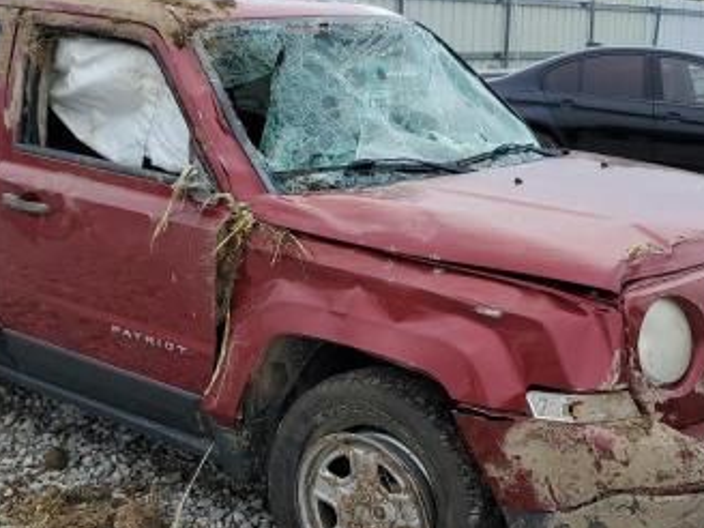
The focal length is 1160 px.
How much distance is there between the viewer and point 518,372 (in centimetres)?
308

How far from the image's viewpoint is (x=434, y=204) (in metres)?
3.48

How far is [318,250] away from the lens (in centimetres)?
347

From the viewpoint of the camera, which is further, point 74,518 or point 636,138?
point 636,138

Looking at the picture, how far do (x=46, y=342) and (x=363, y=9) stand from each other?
181 centimetres

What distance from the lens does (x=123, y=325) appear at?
4.01m

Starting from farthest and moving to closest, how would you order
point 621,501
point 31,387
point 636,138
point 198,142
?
point 636,138 > point 31,387 > point 198,142 > point 621,501

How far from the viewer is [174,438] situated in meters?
3.97

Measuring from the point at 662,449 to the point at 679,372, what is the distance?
0.26 meters

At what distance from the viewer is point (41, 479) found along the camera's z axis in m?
4.54

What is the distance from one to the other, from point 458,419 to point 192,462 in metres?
1.84

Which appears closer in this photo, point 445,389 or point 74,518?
point 445,389

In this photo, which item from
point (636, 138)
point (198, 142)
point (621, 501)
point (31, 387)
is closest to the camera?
point (621, 501)

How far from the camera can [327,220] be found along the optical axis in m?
3.47

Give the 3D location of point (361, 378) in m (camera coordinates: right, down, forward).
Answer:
(0.03, 0.34, 3.41)

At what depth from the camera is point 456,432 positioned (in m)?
3.27

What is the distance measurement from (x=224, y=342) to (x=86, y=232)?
2.37 feet

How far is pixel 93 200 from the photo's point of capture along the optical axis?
4.03m

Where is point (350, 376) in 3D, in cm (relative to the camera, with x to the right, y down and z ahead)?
(0, 34, 344)

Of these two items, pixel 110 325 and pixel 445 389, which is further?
pixel 110 325

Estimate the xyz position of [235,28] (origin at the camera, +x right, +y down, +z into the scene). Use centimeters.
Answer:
(-41, -81, 406)

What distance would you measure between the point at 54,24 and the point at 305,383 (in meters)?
1.66

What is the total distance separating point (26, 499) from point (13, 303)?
2.44 feet
